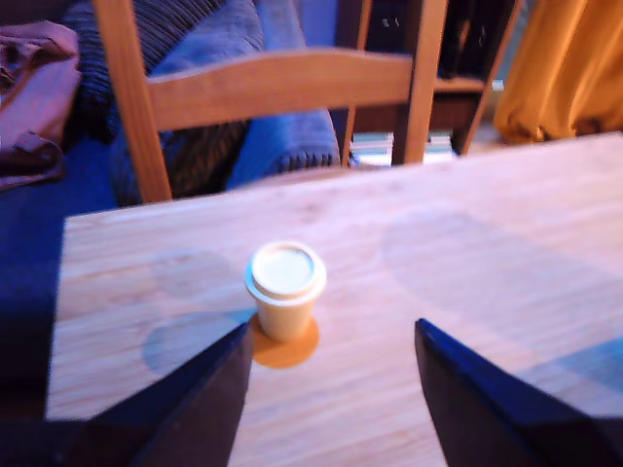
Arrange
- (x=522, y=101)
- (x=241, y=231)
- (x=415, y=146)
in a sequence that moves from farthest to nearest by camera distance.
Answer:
(x=522, y=101)
(x=415, y=146)
(x=241, y=231)

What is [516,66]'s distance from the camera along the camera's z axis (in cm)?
152.8

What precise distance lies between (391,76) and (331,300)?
1.039ft

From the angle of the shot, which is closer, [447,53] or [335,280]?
[335,280]

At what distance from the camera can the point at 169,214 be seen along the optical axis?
284mm

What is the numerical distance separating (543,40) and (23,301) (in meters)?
1.556

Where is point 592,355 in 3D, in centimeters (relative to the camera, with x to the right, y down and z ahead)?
(14.2, 6.1, 22.5)

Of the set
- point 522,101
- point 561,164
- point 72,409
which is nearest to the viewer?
point 72,409

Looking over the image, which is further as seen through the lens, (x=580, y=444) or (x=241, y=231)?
(x=241, y=231)

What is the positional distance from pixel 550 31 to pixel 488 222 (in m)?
1.386

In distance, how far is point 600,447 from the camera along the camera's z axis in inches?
2.11

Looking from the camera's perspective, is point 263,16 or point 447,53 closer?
point 263,16

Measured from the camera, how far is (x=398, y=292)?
0.248 meters

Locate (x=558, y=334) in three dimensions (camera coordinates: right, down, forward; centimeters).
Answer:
(12.9, 5.2, 23.4)

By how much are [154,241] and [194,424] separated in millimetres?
197

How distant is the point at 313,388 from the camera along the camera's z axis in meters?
0.204

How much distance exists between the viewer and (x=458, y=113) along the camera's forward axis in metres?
1.264

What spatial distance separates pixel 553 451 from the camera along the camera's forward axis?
2.42 inches

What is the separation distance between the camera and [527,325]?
237 millimetres

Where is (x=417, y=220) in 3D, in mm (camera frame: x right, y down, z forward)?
(68, -11, 294)

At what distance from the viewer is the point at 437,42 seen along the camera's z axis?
46.0 centimetres

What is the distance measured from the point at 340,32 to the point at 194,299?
1149mm

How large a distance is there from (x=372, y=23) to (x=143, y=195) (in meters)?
0.830
